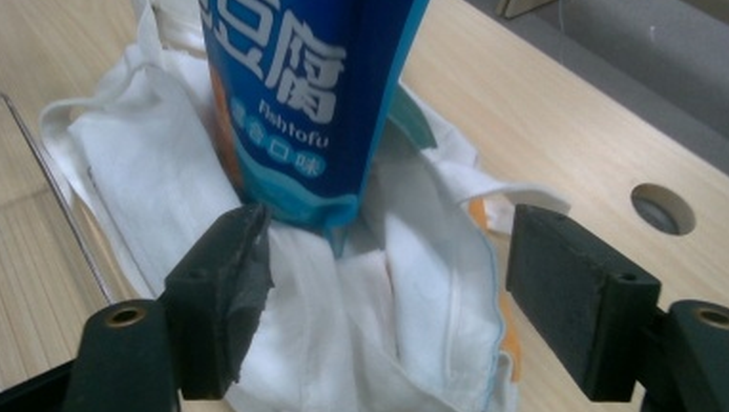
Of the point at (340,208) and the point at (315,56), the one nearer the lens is the point at (315,56).
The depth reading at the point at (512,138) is 35.6 cm.
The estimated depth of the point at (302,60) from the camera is 14.6 cm.
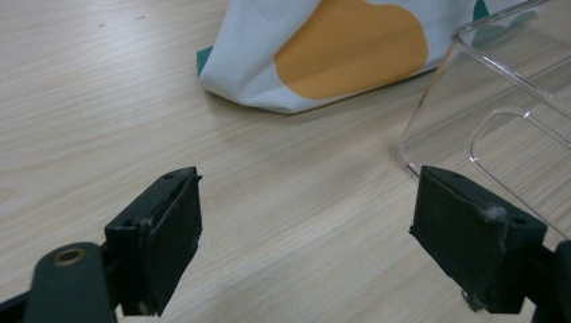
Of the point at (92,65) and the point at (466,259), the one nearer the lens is the point at (466,259).
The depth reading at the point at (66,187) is 15.8 cm.
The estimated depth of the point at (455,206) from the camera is 7.7 cm.
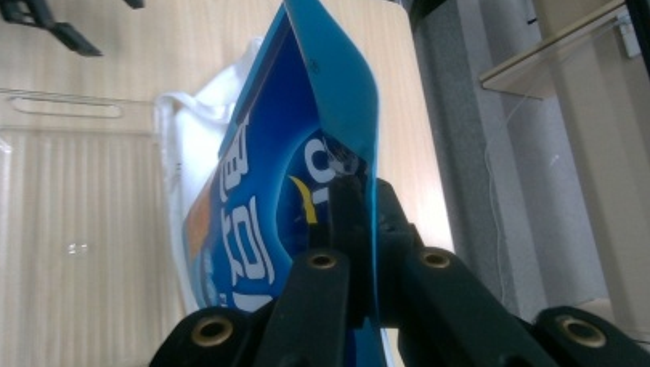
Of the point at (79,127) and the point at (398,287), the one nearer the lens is the point at (398,287).
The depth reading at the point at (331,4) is 56.5 cm.
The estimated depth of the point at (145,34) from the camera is 42.1 cm.
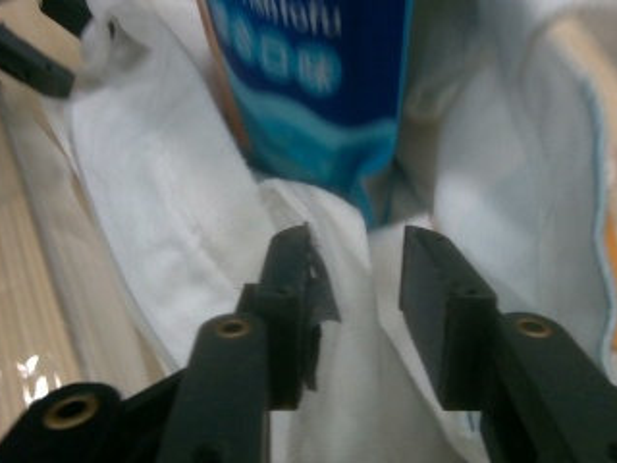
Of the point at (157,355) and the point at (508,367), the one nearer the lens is the point at (508,367).
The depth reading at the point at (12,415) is 17.2 cm.
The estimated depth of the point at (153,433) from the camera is 6.4 cm.
